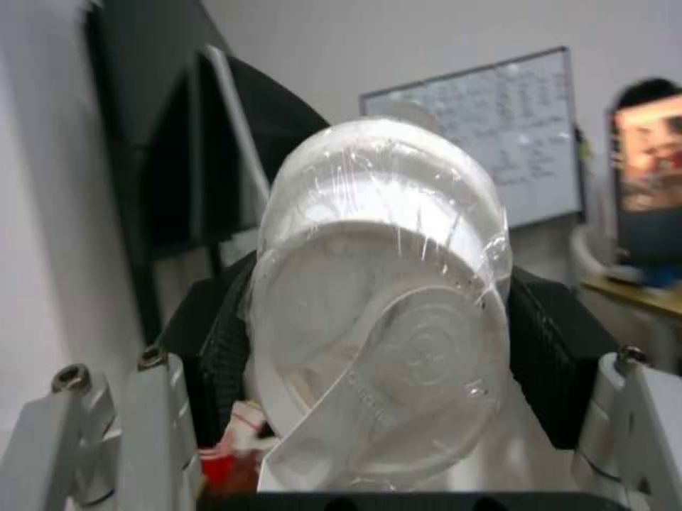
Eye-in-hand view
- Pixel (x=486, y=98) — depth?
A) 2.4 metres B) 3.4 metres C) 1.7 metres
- A
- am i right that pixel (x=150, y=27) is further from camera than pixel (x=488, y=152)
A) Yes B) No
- B
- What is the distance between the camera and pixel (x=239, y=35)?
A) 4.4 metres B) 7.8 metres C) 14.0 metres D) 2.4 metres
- D
